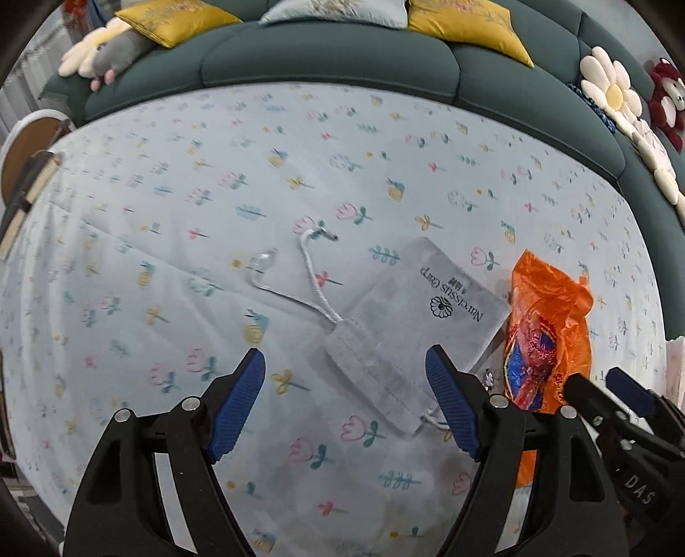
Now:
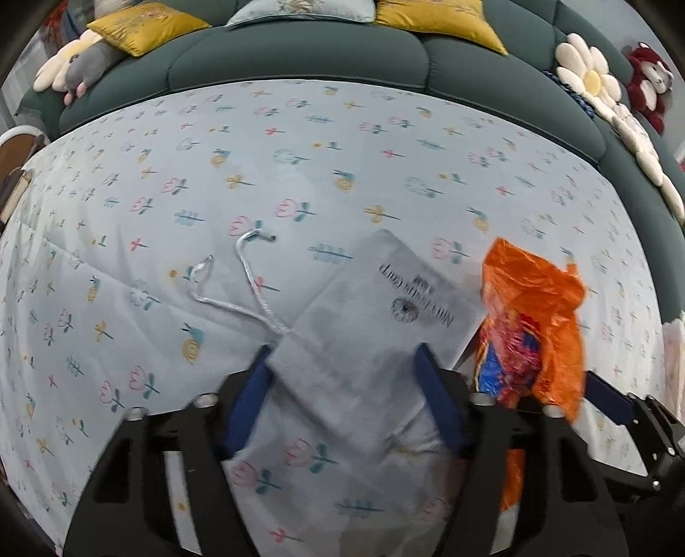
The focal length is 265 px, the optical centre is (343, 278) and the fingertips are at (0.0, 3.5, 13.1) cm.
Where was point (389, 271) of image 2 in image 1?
[428, 272]
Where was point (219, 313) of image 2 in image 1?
[282, 301]
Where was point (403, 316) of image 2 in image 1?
[440, 311]
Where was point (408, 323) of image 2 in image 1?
[444, 318]
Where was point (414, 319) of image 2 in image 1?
[449, 315]
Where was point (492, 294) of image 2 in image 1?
[519, 298]
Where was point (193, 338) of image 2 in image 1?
[257, 324]
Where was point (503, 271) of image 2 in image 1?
[528, 278]
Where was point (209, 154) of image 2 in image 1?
[266, 153]
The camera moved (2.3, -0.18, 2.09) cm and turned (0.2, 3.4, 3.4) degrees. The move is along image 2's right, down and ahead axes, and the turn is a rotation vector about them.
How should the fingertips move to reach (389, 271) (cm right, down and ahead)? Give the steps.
Same point in image 1: (428, 272)
Lens distortion: too large to triangulate
Estimated depth ≈ 13.5 cm
Right of the camera = (x − centre x) × depth ÷ focal length = (389 − 343) × 13.5 ÷ 265 = 2.3 cm
Down from the camera = (y − centre y) × depth ÷ focal length = (271 − 278) × 13.5 ÷ 265 = -0.4 cm
From the fingertips = (right, down, depth) − fingertips = (2.3, -0.4, 13.5) − (0.0, 3.5, 13.1) = (2.3, -3.9, 0.4) cm
Between the fingers? no
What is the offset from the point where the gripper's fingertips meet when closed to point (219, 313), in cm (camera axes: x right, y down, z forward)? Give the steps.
Same point in image 1: (282, 301)
Lens distortion: too large to triangulate
Estimated depth ≈ 12.6 cm
Right of the camera ≈ -6.4 cm
Down from the camera ≈ 1.8 cm
From the fingertips = (right, down, depth) − fingertips = (-6.4, 1.8, 12.6) − (0.0, 3.5, 13.1) = (-6.4, -1.7, -0.5) cm
Between the fingers? no
